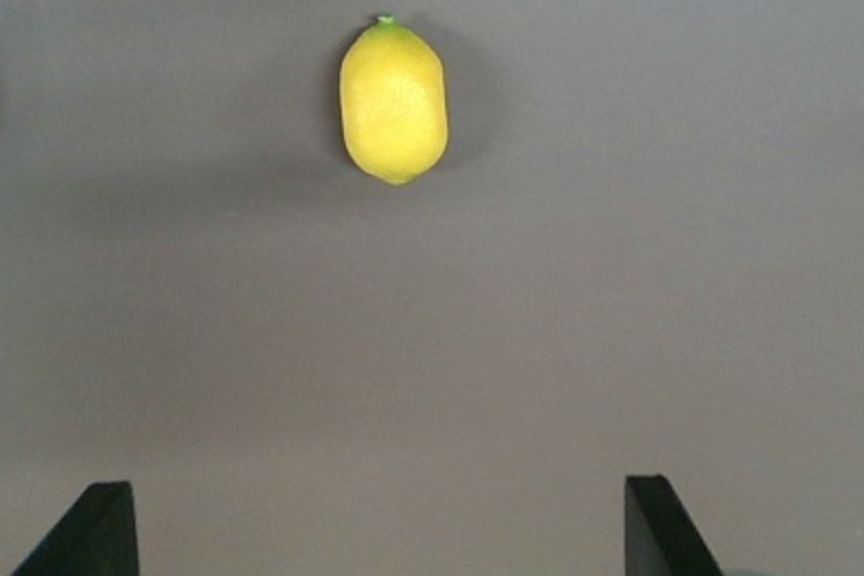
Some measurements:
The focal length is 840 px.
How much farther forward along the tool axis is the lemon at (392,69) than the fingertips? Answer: 28.6 cm
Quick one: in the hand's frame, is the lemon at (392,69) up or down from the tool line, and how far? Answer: up by 8.8 cm
